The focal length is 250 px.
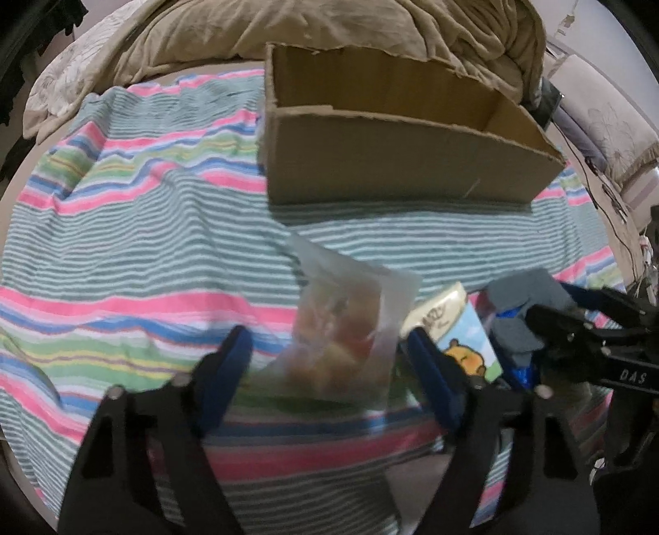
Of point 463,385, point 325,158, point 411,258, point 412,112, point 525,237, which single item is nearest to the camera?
point 463,385

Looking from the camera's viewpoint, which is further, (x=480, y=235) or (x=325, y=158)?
(x=480, y=235)

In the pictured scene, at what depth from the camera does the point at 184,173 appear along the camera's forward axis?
0.415 feet

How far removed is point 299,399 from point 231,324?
51mm

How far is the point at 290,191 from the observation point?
0.136m

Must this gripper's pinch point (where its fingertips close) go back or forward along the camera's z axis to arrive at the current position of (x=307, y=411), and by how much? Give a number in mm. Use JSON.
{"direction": "back", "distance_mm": 19}

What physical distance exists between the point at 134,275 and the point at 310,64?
199mm

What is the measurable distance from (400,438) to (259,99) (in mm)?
284

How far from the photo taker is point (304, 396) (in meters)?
0.111

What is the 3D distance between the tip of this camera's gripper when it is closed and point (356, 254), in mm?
46

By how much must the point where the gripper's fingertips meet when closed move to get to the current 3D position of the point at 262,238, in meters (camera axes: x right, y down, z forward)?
(-0.034, -0.050, 0.002)

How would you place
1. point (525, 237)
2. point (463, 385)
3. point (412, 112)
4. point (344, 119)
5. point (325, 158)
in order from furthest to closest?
point (412, 112) > point (525, 237) > point (325, 158) > point (344, 119) > point (463, 385)

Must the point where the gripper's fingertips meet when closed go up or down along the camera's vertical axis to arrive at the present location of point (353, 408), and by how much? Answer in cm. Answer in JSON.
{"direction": "down", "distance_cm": 4.3}

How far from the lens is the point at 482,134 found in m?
0.106

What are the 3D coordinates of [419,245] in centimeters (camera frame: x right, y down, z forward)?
(5.7, -1.3, 14.9)

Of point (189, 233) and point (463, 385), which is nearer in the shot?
point (463, 385)

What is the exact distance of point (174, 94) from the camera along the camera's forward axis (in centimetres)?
19.4

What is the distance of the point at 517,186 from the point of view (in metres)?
0.161

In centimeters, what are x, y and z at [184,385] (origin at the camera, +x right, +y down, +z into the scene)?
(-4.6, 3.9, 6.5)

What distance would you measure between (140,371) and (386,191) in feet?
0.533

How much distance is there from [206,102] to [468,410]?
30.3cm

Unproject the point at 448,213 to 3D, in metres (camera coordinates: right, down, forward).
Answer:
(0.087, -0.038, 0.164)

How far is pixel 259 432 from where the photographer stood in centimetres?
9.0

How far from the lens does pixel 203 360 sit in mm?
80

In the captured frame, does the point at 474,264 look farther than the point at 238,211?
Yes

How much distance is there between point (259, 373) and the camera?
10.8 centimetres

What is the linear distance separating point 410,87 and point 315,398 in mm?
259
